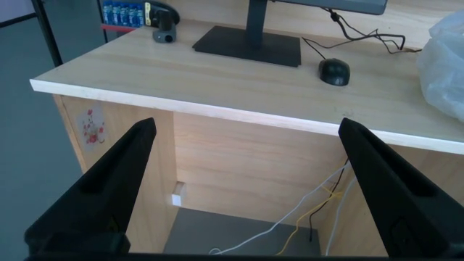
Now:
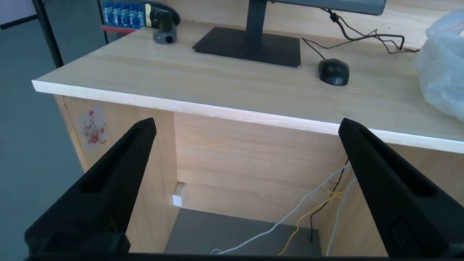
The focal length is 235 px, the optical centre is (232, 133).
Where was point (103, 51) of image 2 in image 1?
[102, 49]
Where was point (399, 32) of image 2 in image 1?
[400, 32]
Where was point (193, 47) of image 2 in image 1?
[193, 46]
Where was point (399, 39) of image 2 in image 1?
[400, 39]
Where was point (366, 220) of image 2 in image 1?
[366, 221]
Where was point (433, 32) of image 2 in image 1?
[436, 31]
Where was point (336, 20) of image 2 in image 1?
[337, 20]
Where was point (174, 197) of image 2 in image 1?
[173, 197]
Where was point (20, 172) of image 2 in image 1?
[19, 171]
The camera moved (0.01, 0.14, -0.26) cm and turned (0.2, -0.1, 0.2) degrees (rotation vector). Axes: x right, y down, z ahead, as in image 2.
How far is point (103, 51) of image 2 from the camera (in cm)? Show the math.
Same point in image 1: (102, 49)
Lens distortion: small
Corrected for the turn = (102, 49) rotated by (-0.2, 0.1, -0.2) degrees = (102, 50)
Parallax in x = 102 - 103 = -1 px, too small to triangulate
Depth by eye ≈ 45.9 cm
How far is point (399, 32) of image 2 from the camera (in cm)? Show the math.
Same point in image 1: (400, 32)
Lens distortion: small
Corrected for the turn = (400, 32) rotated by (-0.2, 0.1, -0.2) degrees = (400, 32)
Parallax in x = 400 - 399 = 1 px, too small to triangulate
Depth by eye ≈ 68.4 cm
